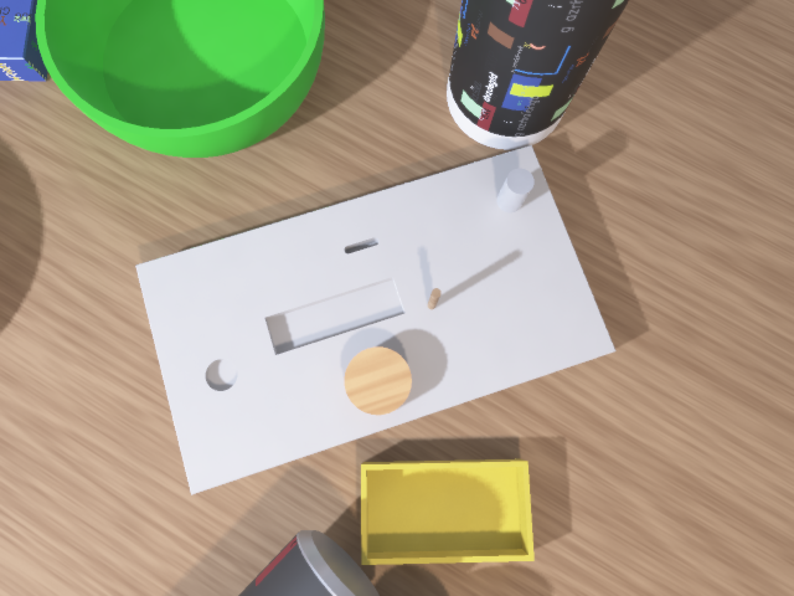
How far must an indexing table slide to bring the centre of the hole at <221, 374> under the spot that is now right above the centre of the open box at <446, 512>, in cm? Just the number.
12.7
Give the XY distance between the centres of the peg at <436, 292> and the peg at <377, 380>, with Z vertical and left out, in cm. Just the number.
4.7
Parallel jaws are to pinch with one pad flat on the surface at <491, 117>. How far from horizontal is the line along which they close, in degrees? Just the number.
0
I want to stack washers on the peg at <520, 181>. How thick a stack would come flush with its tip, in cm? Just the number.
2.5
